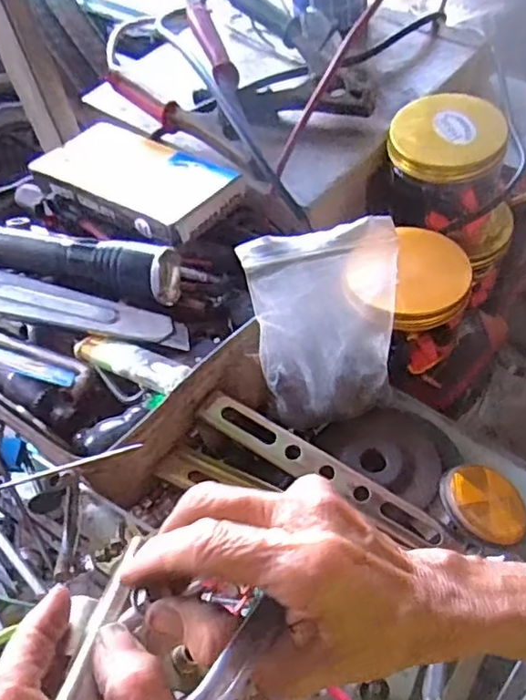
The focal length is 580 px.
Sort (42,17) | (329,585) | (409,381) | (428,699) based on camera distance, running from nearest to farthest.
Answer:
(329,585)
(428,699)
(409,381)
(42,17)

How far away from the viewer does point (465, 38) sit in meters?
0.55

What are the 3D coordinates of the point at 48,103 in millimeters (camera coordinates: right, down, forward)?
(-162, -182, 521)

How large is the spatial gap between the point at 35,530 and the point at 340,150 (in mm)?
340

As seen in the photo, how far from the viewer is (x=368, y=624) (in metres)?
0.20

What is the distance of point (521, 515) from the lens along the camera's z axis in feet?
1.05

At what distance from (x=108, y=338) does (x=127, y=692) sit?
0.781 feet

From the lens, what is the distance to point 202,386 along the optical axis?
14.63 inches

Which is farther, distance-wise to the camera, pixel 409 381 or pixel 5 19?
pixel 5 19

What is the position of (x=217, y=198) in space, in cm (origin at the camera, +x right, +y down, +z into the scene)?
(-2.8, -9.7, 42.8)

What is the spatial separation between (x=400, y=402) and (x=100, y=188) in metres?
0.25

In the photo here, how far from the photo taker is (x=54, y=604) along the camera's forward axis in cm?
21.9

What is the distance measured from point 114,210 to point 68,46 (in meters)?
1.99

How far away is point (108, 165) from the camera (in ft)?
1.55

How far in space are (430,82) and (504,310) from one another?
20.6 cm

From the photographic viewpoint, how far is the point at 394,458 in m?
0.35

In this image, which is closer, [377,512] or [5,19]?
[377,512]

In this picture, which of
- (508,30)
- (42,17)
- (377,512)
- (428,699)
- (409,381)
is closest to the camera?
(428,699)

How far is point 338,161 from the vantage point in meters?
0.46

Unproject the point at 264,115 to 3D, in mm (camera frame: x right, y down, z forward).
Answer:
(5, -172, 495)

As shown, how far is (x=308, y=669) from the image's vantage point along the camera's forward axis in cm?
19.6

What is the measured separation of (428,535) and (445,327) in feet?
0.49

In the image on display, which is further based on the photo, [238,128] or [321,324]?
[238,128]
